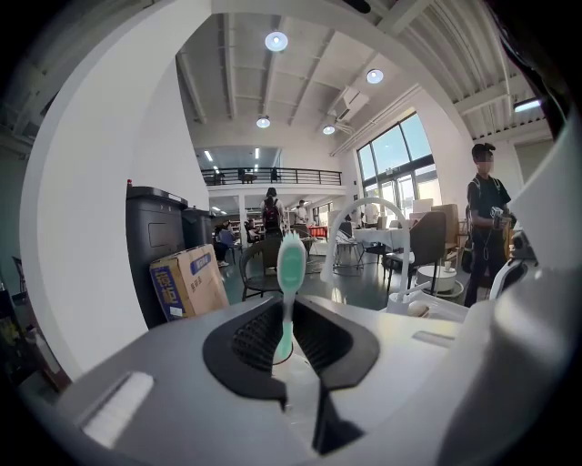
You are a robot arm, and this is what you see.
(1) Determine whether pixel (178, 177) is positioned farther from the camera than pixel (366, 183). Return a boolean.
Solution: false
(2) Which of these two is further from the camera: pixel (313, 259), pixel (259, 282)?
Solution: pixel (313, 259)
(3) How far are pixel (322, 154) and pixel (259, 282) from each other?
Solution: 23.4 feet
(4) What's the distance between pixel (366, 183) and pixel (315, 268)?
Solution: 17.9 feet
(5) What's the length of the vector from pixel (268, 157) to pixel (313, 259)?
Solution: 17.7 feet
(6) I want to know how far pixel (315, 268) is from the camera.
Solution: 8.3 feet
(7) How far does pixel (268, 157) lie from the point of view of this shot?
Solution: 20.0 feet
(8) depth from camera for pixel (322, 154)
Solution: 20.8 feet
